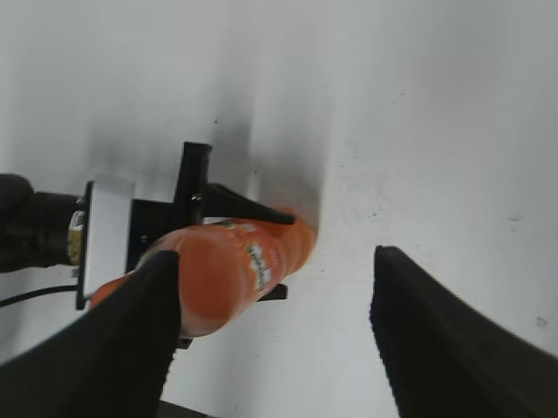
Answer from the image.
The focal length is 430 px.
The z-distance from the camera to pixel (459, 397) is 6.9 cm.
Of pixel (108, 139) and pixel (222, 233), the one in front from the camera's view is pixel (222, 233).
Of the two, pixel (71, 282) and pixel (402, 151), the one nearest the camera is pixel (402, 151).
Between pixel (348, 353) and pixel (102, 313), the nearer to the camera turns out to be pixel (102, 313).
